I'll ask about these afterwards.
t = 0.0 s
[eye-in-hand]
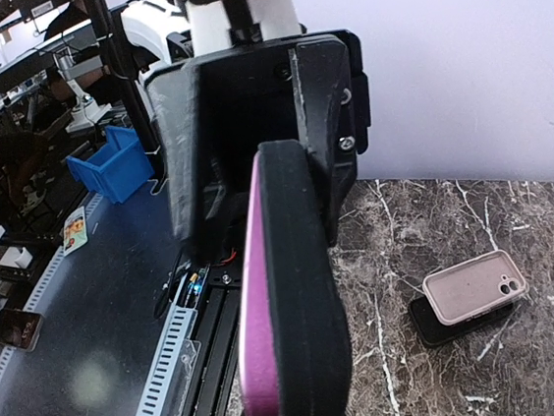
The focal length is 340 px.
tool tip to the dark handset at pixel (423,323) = 373 mm
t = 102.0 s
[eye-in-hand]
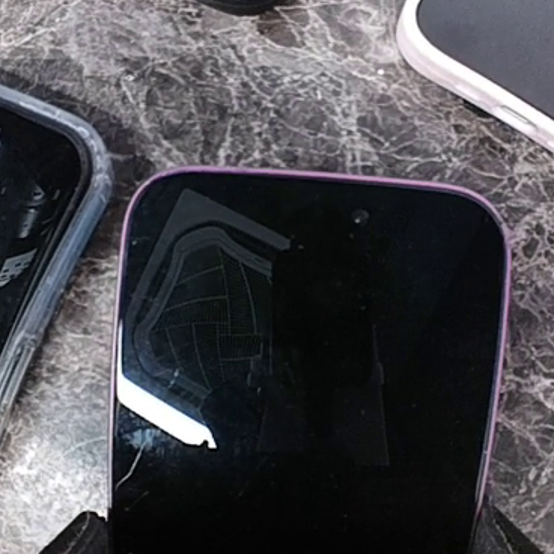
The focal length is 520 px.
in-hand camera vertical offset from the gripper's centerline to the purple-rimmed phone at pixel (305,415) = Up: 27 mm
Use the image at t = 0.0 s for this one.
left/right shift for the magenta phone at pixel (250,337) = Left: 7 mm
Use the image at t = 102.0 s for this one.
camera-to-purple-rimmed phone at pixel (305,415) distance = 89 mm
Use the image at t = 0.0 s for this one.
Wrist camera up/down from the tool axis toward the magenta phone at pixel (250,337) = Up
